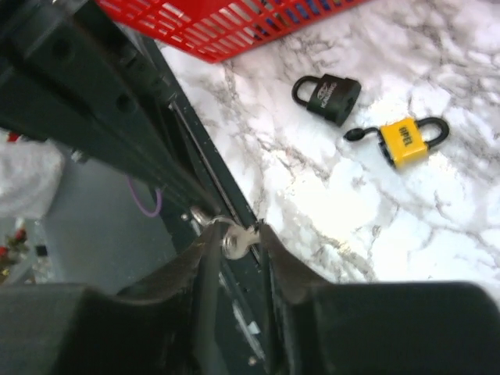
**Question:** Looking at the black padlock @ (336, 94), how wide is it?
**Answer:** About 4.9 centimetres.

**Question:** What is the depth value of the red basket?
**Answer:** About 41.7 centimetres.

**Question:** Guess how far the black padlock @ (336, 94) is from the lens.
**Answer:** About 36.7 centimetres.

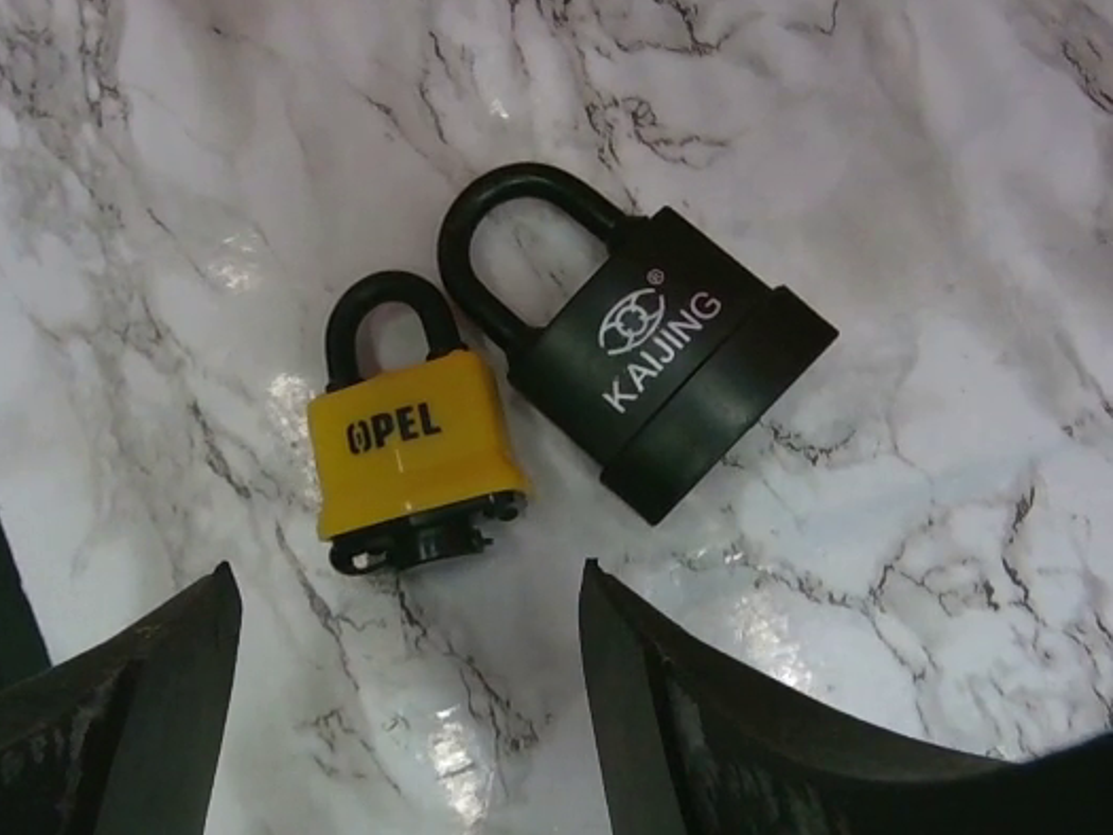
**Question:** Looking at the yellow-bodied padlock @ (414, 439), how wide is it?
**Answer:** About 4.3 centimetres.

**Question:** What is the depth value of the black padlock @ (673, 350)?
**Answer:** About 17.5 centimetres.

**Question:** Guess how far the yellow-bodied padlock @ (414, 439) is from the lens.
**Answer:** About 18.4 centimetres.

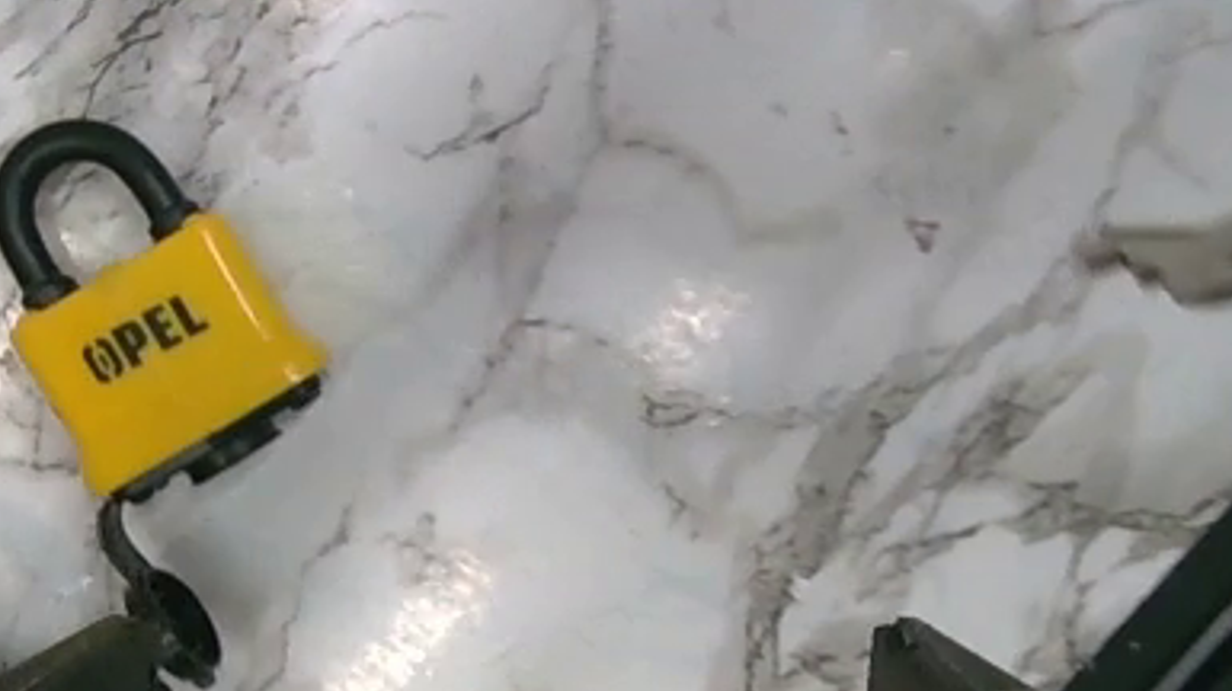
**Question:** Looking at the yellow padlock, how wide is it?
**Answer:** About 4.2 centimetres.

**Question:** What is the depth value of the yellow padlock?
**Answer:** About 21.9 centimetres.

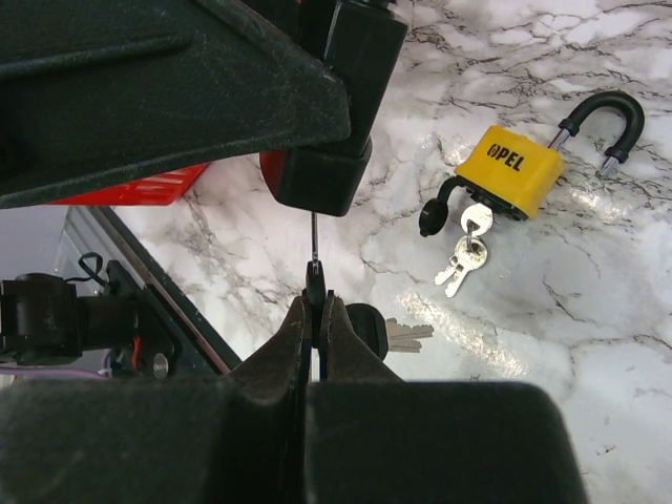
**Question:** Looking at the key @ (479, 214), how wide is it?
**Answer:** About 1.9 centimetres.

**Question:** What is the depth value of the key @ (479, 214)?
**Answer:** About 23.5 centimetres.

